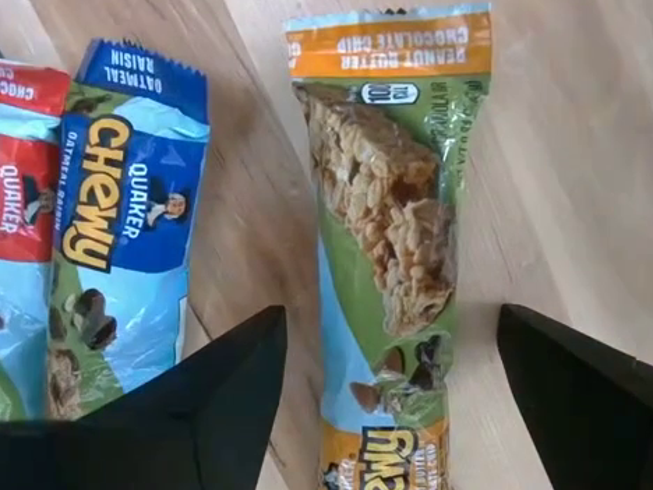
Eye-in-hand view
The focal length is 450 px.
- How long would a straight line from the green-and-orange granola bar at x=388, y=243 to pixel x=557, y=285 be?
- ~4.3 centimetres
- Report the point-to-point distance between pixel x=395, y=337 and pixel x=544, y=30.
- Around 6.5 centimetres.
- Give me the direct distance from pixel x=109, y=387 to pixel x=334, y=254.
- They're about 6.0 centimetres apart.
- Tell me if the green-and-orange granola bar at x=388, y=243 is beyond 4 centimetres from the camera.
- yes
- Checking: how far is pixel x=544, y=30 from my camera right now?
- Somewhere near 8.4 centimetres.
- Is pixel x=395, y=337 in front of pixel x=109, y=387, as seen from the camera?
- yes
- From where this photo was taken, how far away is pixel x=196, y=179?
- It's 9.2 centimetres away.
